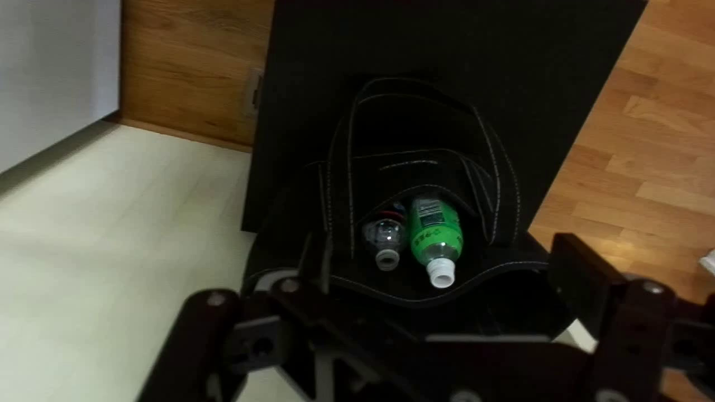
### What does the green bottle at column 437, row 234 measure across? In metres, please.
0.064 m

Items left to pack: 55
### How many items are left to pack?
There are 55 items left to pack.

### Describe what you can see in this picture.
A black bag with light stitching and looped handles sits against a dark panel, with two plastic bottles in it. One bottle has a green label and a white cap, and the other is smaller and clear. Dark gripper parts cross the bottom of the view, with pale flooring on the left and wood flooring on the right.

### What is the distance between the camera and the green bottle at column 437, row 234? In metres, please.
0.486 m

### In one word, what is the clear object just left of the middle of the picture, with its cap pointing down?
Bottle

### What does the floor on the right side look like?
It is a light brown wood floor made of planks.

